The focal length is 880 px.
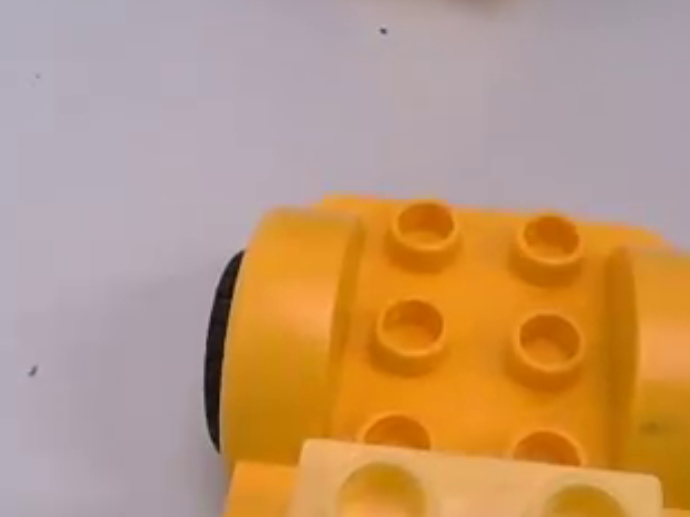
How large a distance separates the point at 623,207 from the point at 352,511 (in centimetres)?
9.5

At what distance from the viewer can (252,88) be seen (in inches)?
6.63

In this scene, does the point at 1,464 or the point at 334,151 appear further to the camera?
the point at 334,151

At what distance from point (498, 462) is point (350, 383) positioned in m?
0.03

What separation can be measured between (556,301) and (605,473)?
37 mm

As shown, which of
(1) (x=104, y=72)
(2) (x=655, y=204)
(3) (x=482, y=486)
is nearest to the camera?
(3) (x=482, y=486)

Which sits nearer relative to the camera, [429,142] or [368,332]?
[368,332]

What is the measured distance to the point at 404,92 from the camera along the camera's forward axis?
168mm

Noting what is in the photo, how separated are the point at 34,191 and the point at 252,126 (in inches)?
1.51

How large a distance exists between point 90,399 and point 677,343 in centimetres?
8.0

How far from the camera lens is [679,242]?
144mm

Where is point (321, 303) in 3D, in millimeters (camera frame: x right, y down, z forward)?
(-2, 5, 97)

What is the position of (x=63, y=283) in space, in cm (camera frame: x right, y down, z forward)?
(-4.3, 0.4, 13.9)

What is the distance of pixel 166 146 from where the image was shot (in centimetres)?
15.9

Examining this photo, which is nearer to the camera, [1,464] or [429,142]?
[1,464]

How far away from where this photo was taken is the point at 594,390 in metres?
0.10

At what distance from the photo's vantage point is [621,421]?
0.09 metres

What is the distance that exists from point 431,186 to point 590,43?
54 mm

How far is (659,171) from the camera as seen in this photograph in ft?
0.51

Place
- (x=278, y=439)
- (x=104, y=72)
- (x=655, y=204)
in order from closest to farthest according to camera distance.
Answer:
(x=278, y=439)
(x=655, y=204)
(x=104, y=72)

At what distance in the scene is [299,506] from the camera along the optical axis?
0.239 feet

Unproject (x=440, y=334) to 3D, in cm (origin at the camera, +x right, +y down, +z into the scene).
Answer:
(1.1, 0.9, 9.9)

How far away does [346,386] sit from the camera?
99mm
